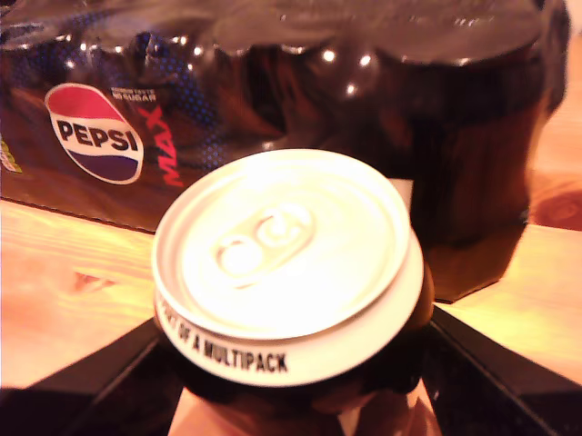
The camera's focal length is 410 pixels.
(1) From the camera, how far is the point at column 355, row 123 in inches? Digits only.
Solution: 5.8
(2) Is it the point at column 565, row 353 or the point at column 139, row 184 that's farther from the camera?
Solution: point at column 139, row 184
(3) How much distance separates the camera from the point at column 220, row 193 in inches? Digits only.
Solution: 3.9
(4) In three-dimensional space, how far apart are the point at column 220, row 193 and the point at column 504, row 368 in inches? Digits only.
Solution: 2.9
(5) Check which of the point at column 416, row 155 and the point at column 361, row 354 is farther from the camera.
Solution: point at column 416, row 155
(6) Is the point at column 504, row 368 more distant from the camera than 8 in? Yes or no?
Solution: No
